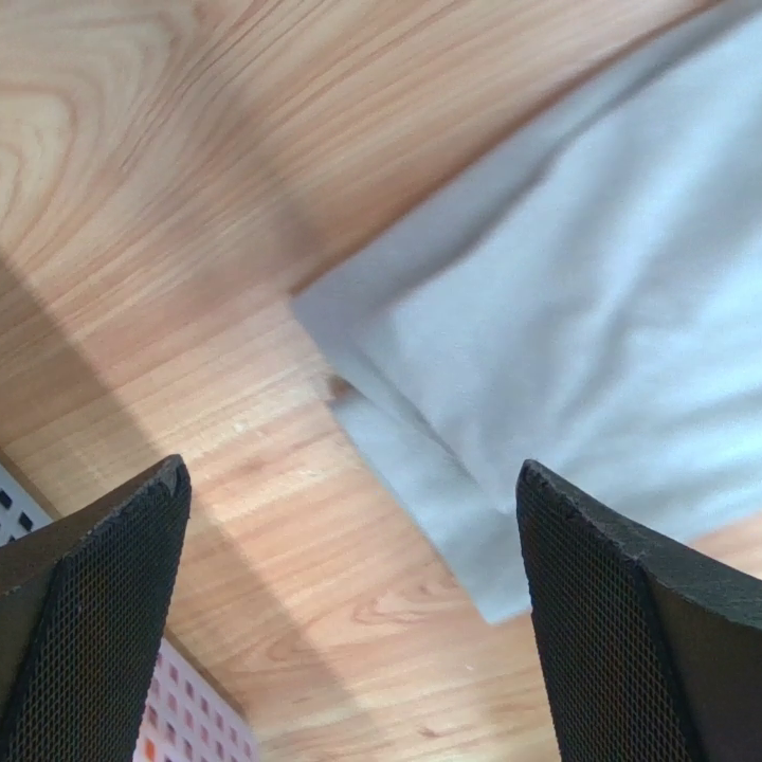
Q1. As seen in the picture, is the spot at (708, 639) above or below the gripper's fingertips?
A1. Below.

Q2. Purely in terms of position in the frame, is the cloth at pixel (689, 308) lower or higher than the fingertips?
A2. Higher.

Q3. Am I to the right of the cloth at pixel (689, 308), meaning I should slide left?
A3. No.

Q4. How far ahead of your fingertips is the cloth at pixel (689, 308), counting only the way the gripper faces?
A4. 8 centimetres.

